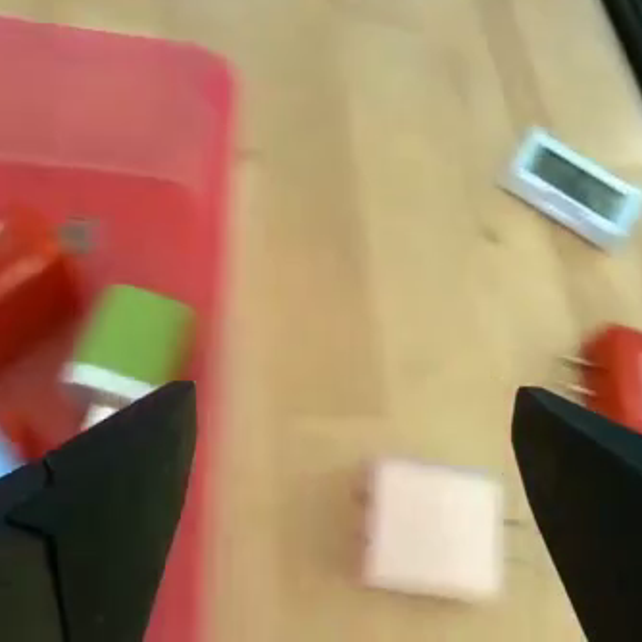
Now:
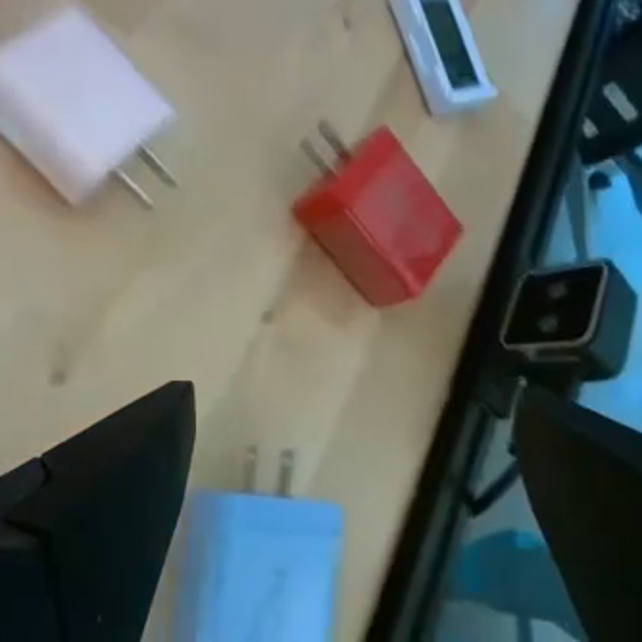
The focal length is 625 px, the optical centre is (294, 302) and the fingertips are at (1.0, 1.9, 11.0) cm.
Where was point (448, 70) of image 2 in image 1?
[593, 207]
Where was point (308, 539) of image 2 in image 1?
out of view
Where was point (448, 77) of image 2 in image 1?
[598, 213]
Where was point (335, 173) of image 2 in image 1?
[597, 394]
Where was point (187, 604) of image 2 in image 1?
out of view
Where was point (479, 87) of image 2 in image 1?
[626, 198]
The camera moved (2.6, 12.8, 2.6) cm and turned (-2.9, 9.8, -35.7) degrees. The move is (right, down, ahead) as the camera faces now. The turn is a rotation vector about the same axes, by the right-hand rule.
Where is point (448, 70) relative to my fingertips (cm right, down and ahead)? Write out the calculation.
In image 1: (593, 207)
Lens distortion: small
With the camera's turn undone = (593, 207) rotated by (2.9, -9.8, 35.7) degrees = (485, 333)
Parallax in y = 333 - 70 = 263 px
Pixels from centre = 333 - 302 = 31 px
Depth = (focal length · move down - pixels from centre · move ahead) / parallax = (625 · 12.8 - 31 · 2.6) / 263 = (8000 - 80.6) / 263 = 7919.4 / 263 = 30.1 cm
Right of the camera ≈ 7.5 cm
Down from the camera ≈ -11.3 cm
From the fingertips = (right, down, depth) - fingertips = (7.5, -11.3, 30.1) - (1.0, 1.9, 11.0) = (6.5, -13.2, 19.1) cm
Between the fingers? no
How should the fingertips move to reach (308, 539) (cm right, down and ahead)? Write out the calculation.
In image 1: out of view, so can't triangulate
Depth ≈ 19.2 cm
Right of the camera = (x - centre x) · depth / focal length = (308 - 294) · 19.2 / 625 = 0.4 cm
Down from the camera = (y - centre y) · depth / focal length = (539 - 302) · 19.2 / 625 = 7.3 cm
From the fingertips = (right, down, depth) - fingertips = (0.4, 7.3, 19.2) - (1.0, 1.9, 11.0) = (-0.6, 5.4, 8.2) cm
Between the fingers? no
